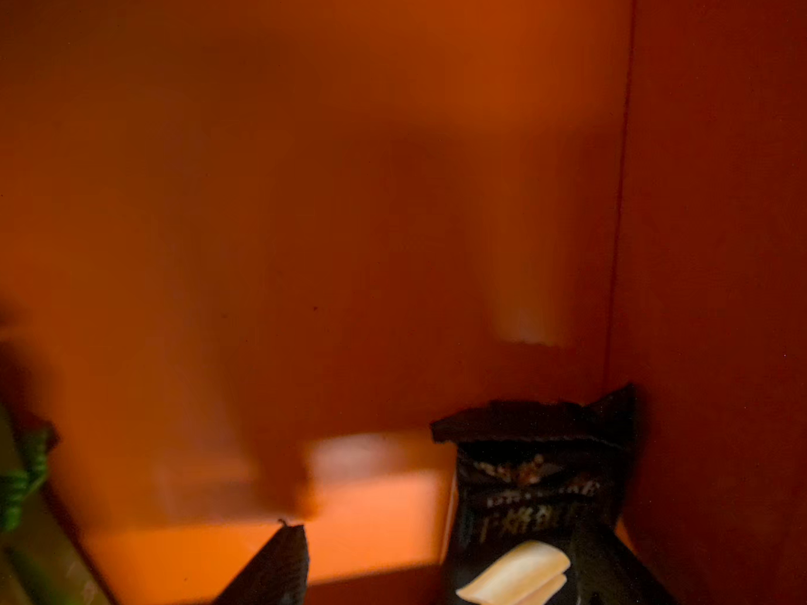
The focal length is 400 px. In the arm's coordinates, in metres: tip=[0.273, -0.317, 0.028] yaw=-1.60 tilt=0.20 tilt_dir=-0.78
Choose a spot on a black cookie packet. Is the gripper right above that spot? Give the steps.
Black cookie packet: at (516, 519)
Spot straight below the gripper: (441, 543)
Error right in the picture ≈ 0.016 m
Error up in the picture ≈ 0.008 m
Picture right, in the arm's axes = (cos(yaw), sin(yaw)) = (cos(-1.60), sin(-1.60)) = (-0.029, -1.000)
Picture up, in the arm's axes = (-sin(yaw), cos(yaw)) = (1.000, -0.029)
Move = error right * picture right + error up * picture up = 0.016 * (-0.029, -1.000) + 0.008 * (1.000, -0.029) = (0.008, -0.016) m
Target = tip + move = (0.273, -0.317) + (0.008, -0.016) = (0.281, -0.333) m
Length of the move = sqrt(0.008^2 + (-0.016)^2) = 0.018 m
Lined up (within 0.02 m)? 0.018 < 0.02, so yes
